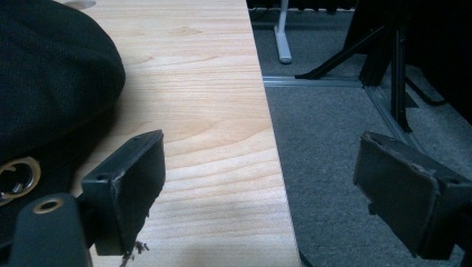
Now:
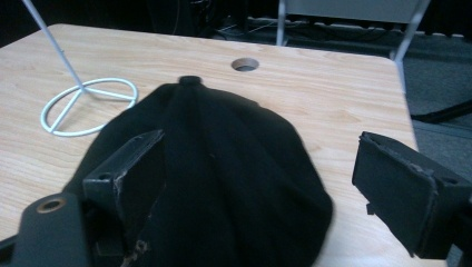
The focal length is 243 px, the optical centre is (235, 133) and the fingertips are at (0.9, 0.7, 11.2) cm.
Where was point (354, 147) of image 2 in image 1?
[191, 51]
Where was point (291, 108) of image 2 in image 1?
[125, 32]
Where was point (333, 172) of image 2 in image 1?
[162, 75]
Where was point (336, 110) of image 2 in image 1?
[178, 27]
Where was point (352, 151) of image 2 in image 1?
[188, 55]
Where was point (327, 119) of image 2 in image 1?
[166, 35]
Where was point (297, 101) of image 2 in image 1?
[135, 26]
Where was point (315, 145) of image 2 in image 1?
[148, 56]
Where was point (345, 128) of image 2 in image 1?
[185, 39]
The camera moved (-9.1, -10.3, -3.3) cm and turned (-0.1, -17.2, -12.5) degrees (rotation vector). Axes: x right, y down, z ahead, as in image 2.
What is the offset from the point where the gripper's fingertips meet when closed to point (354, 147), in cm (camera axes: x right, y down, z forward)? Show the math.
Match in image 1: (191, 51)
Lens distortion: small
With the camera's turn undone = (191, 51) rotated by (0.1, 17.2, 12.5) degrees = (283, 51)
Disparity in y = 51 − 147 = -96 px
Pixels from centre = 51 − 133 = -82 px
Depth = (focal length × move down − pixels from centre × move ahead) / disparity = (243 × (-10.3) − (-82) × (-3.3)) / (-96) = (-2502.9 − 270.6) / (-96) = -2773.5 / (-96) = 28.9 cm
Right of the camera ≈ 14.3 cm
Down from the camera ≈ 1.7 cm
Offset = (right, down, depth) − fingertips = (14.3, 1.7, 28.9) − (0.9, 0.7, 11.2) = (13.4, 1.0, 17.7) cm
Between the fingers? no
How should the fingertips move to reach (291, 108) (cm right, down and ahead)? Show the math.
Match in image 1: (125, 32)
Lens distortion: small
With the camera's turn undone = (125, 32) rotated by (0.1, 17.2, 12.5) degrees = (226, 26)
Disparity in y = 26 − 108 = -82 px
Pixels from centre = 26 − 133 = -107 px
Depth = (focal length × move down − pixels from centre × move ahead) / disparity = (243 × (-10.3) − (-107) × (-3.3)) / (-82) = (-2502.9 − 353.1) / (-82) = -2856 / (-82) = 34.8 cm
Right of the camera = (x − centre x) × depth / focal length = (291 − 235) × 34.8 / 243 = 8.0 cm
Down from the camera = (y − centre y) × depth / focal length = (108 − 133) × 34.8 / 243 = -3.6 cm
Offset = (right, down, depth) − fingertips = (8.0, -3.6, 34.8) − (0.9, 0.7, 11.2) = (7.1, -4.3, 23.6) cm
Between the fingers? no
